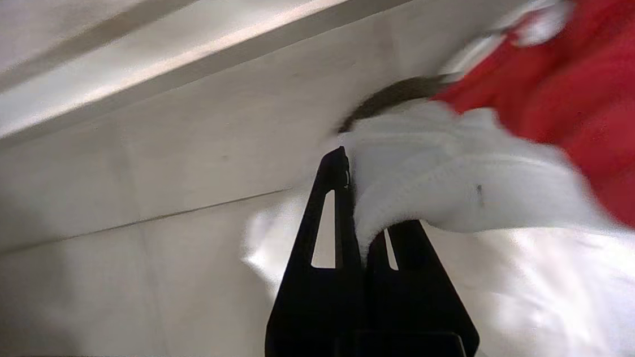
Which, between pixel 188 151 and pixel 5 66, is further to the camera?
pixel 188 151

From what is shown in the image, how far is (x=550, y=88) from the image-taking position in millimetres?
185

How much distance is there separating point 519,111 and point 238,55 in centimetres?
51.6

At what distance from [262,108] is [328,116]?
0.124 metres

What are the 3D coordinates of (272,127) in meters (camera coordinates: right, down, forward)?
(-0.081, -0.089, 0.654)

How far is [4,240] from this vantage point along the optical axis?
0.899m

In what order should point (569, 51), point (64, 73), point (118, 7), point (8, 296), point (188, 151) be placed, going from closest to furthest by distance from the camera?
point (569, 51)
point (118, 7)
point (64, 73)
point (188, 151)
point (8, 296)

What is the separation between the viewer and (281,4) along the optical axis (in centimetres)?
49.8

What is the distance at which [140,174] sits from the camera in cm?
74.6

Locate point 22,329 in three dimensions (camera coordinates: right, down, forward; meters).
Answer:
(-0.711, 0.365, 0.895)

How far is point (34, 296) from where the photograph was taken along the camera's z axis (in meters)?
0.872

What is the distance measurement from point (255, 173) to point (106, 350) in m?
0.531

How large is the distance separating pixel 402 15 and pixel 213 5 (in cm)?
27.5

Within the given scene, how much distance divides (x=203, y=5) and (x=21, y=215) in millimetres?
762

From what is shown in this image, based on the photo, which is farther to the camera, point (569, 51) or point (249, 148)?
point (249, 148)

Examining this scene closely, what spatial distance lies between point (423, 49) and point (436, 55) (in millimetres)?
21

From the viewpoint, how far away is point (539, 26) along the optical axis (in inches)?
8.22

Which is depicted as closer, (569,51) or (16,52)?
(569,51)

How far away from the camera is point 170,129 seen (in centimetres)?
71.5

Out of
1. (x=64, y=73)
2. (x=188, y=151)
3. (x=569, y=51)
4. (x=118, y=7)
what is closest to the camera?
(x=569, y=51)

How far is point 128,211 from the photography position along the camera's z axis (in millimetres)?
765

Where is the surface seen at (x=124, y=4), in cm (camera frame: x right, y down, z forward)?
(-21.0, -18.9, 39.9)

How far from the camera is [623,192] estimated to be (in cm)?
16.5
